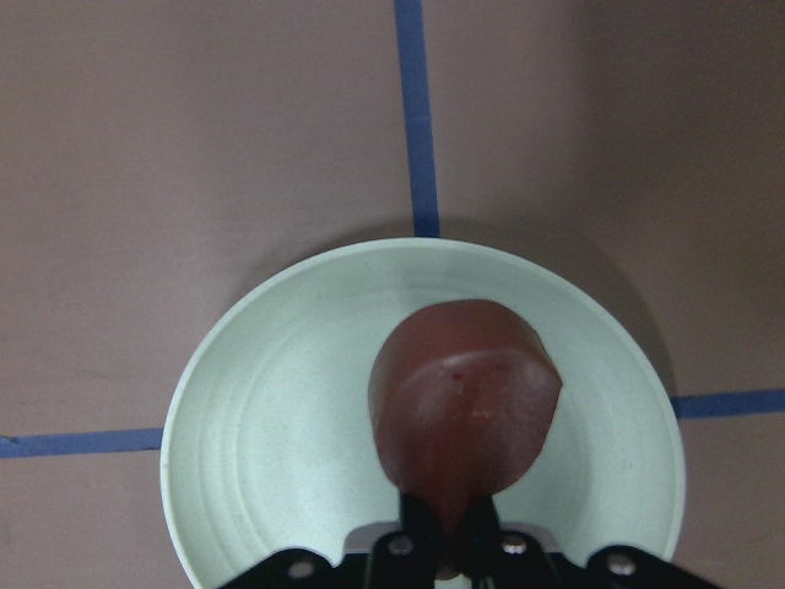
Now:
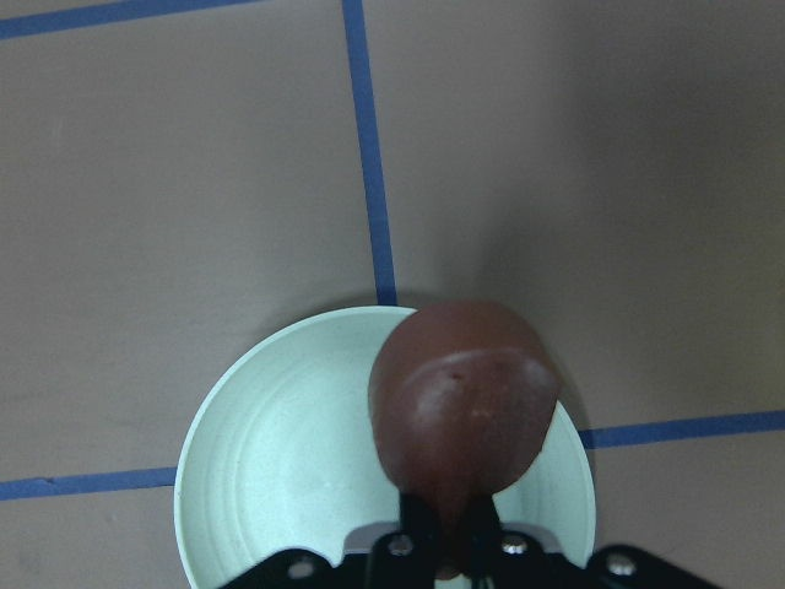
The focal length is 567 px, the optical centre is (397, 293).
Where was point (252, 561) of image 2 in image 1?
[257, 540]
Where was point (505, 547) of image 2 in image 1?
on the gripper
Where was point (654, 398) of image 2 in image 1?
[761, 360]
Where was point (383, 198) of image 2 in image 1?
[425, 91]
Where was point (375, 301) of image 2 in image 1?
[412, 231]
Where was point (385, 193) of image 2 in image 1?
[428, 84]
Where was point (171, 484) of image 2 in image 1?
[158, 448]
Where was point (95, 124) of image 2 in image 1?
out of view
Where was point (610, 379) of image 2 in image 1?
[708, 336]
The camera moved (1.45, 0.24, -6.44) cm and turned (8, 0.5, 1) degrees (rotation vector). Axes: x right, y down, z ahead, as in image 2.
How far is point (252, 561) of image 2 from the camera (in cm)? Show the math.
In image 1: (257, 540)
Lens distortion: small
Without the rotation = (257, 540) rotated by (-8, -0.5, -1) degrees = (246, 644)
Shift in y = 644 - 561 = 83 px
Pixels from centre = 644 - 293 = 351 px
Depth = (focal length × move down - pixels from centre × move ahead) / shift = (567 × 0.24 - 351 × (-6.44)) / 83 = (136.08 - (-2260.44)) / 83 = 2396.52 / 83 = 28.9 cm
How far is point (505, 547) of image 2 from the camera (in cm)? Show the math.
In image 1: it moves with the camera, so can't triangulate
Depth ≈ 11.3 cm
